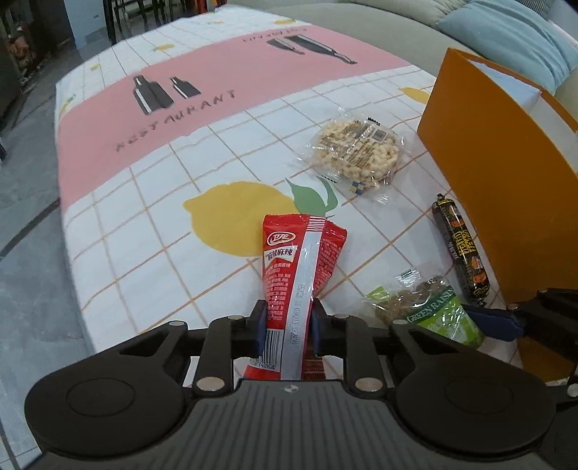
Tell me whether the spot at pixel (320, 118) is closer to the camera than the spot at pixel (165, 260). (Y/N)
N

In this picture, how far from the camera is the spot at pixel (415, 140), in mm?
Approx. 265 millimetres

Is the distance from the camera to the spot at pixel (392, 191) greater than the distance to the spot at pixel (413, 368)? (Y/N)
Y

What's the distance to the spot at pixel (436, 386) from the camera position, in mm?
Approx. 54 millimetres

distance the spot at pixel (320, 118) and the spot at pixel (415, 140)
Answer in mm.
Approx. 111 millimetres

